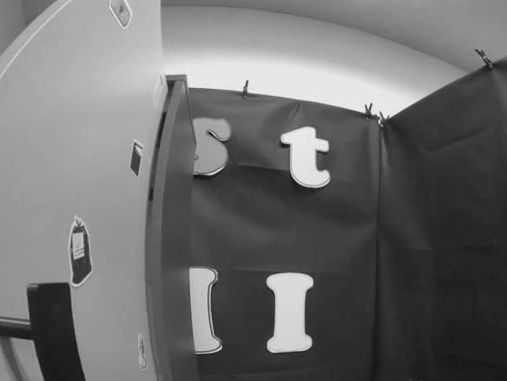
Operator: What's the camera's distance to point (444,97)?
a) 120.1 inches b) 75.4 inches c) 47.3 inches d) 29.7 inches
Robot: d
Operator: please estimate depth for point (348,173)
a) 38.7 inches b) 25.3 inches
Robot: a
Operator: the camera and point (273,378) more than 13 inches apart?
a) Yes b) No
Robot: a
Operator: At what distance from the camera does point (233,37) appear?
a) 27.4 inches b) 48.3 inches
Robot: b
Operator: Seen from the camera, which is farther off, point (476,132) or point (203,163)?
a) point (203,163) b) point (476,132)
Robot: a
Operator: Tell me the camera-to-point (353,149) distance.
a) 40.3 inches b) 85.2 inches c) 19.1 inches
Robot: a
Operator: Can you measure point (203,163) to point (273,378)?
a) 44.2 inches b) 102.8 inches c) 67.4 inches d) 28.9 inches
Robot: d
